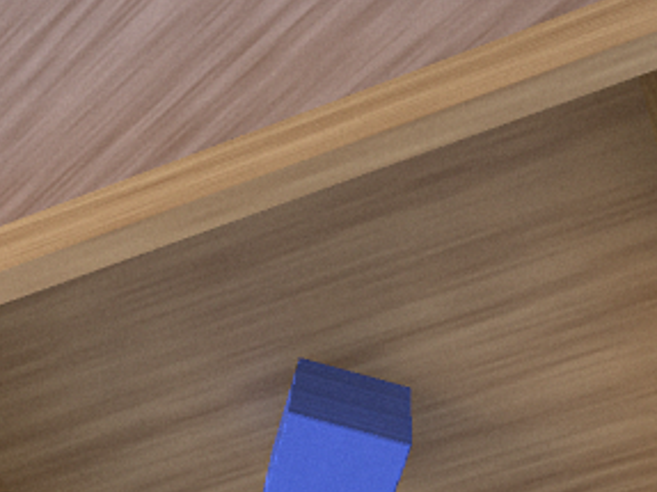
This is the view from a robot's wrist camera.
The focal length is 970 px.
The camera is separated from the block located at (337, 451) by 8.1 in.
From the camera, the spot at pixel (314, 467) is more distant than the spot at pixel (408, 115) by 1.5 in.
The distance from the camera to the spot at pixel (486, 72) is 7.0 in.
